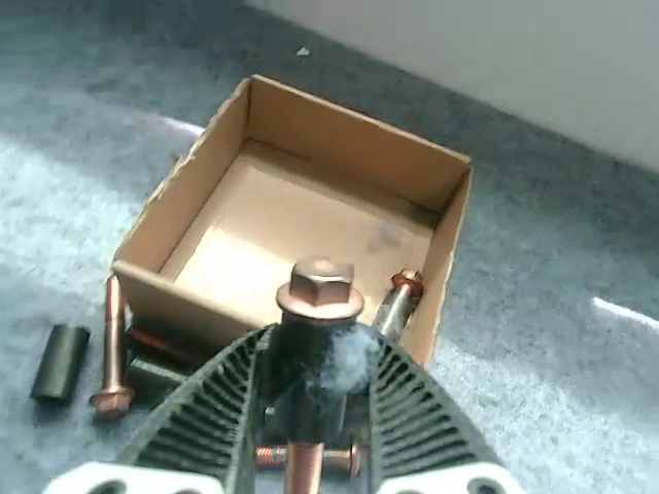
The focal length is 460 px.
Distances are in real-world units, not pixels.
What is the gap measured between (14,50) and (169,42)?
0.111 meters

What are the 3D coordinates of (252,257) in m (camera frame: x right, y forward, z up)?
(-0.054, 0.285, -0.006)

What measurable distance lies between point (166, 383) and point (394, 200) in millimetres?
190

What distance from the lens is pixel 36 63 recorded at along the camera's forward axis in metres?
0.341

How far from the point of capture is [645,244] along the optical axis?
354 millimetres

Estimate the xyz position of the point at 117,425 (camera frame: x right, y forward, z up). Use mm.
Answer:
(-108, 225, -86)

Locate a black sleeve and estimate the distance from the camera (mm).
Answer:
(308, 402), 108 mm

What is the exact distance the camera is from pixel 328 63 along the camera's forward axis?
0.403 metres

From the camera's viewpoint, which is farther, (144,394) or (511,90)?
(511,90)

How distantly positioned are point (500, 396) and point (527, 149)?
216mm

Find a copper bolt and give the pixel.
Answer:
[320, 290]

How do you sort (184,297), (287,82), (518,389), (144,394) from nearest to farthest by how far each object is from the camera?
(184,297) < (144,394) < (518,389) < (287,82)

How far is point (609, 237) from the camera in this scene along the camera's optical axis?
13.85 inches

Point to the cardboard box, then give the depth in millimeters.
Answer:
(350, 133), 303 millimeters

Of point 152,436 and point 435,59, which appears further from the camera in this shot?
point 435,59

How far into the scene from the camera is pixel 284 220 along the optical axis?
304 mm

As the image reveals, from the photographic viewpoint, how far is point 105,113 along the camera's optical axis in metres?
0.327

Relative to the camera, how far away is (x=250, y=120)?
32.0 centimetres

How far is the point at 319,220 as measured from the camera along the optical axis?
309 mm

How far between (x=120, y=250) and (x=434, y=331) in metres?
0.154
